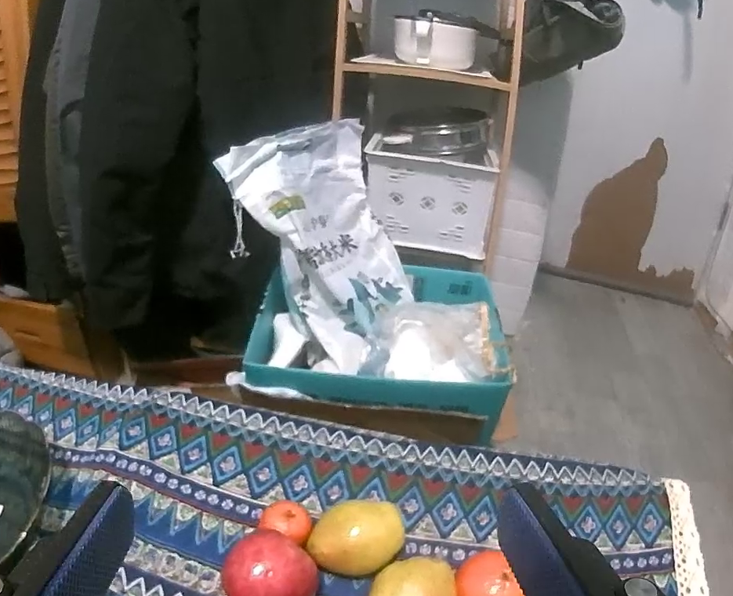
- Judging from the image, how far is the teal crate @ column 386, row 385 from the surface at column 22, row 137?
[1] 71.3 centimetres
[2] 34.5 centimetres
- [1] 71.3 centimetres
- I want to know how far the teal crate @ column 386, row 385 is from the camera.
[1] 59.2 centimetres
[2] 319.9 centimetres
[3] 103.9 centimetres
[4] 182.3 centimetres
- [1] 59.2 centimetres
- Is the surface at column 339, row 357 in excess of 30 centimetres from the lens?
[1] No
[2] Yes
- [2] Yes
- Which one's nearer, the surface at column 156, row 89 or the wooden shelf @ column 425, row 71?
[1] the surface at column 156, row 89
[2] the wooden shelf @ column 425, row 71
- [1] the surface at column 156, row 89
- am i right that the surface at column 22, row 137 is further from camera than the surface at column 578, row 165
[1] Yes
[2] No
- [2] No
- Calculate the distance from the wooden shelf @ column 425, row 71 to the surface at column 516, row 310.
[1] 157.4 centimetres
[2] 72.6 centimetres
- [2] 72.6 centimetres
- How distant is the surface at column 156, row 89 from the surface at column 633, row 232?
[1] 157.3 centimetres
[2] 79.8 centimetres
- [1] 157.3 centimetres
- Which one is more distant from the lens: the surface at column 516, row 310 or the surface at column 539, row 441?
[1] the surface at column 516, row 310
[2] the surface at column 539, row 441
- [1] the surface at column 516, row 310
